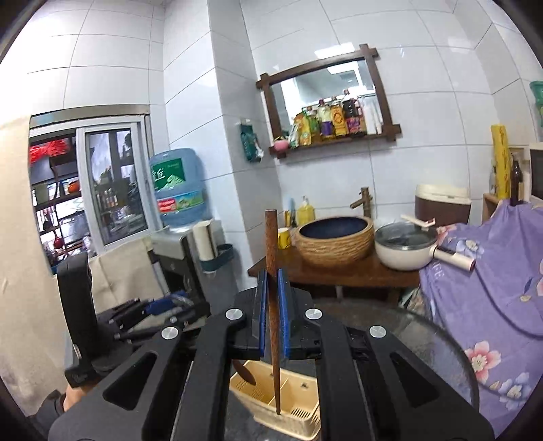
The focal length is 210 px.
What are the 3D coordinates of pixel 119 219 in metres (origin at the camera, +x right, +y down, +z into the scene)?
(-0.860, 0.003, 0.956)

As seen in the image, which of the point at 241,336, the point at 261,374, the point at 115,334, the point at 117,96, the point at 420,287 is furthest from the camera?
the point at 117,96

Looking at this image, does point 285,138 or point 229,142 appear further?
point 285,138

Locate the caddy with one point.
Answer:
(282,404)

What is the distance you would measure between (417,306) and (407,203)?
1.895 ft

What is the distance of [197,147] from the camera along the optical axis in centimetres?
105.6

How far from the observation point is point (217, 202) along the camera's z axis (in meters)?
1.09

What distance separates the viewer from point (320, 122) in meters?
1.01

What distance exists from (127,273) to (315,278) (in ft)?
3.19

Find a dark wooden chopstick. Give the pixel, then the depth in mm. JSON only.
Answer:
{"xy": [273, 305], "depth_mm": 121}

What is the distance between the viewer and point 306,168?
1211 mm

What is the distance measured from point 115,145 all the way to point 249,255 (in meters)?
1.02

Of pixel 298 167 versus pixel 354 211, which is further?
pixel 298 167

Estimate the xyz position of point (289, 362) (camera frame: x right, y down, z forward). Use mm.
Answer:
(45, 356, 430)

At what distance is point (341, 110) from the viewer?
92.6 cm

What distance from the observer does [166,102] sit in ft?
3.65

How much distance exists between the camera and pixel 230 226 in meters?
1.09

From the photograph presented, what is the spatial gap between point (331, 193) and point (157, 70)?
1.46 m

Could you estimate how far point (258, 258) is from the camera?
44.02 inches

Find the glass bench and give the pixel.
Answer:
[424,343]
